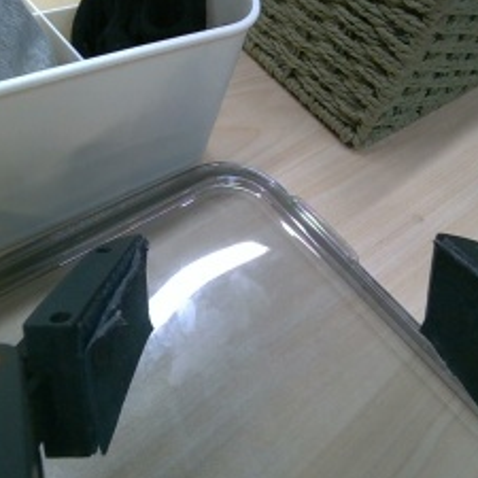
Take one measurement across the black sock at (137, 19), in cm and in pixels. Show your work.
Real size ≈ 5.0 cm
Opposite edges: (75, 19), (207, 19)
Size in the image = 207 − 75 = 132 px
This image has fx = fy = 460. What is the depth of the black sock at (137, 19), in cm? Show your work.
Distance = focal length × real size / size in the image = 460 × 5.0 / 132 = 17.4 cm
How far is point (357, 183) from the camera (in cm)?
23.8
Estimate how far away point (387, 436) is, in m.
0.17
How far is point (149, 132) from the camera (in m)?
0.17
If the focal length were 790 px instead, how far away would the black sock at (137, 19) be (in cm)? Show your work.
Distance = focal length × real size / size in the image = 790 × 5.0 / 132 = 29.9 cm
